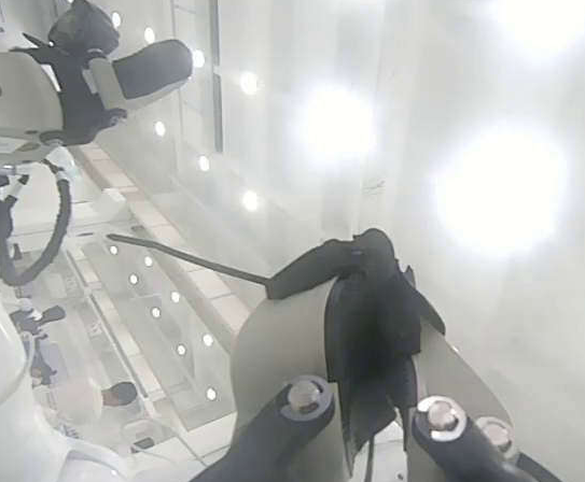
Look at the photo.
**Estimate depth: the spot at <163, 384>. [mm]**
The depth is 6235mm.

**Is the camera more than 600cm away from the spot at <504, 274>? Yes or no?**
no

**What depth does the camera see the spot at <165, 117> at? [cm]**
Looks like 729.9cm.

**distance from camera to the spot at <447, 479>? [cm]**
About 7.9cm.

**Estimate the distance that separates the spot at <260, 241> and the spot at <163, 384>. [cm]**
Roughly 216.2cm in a straight line.

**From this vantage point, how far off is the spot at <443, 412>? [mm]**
The spot at <443, 412> sits about 87mm away.

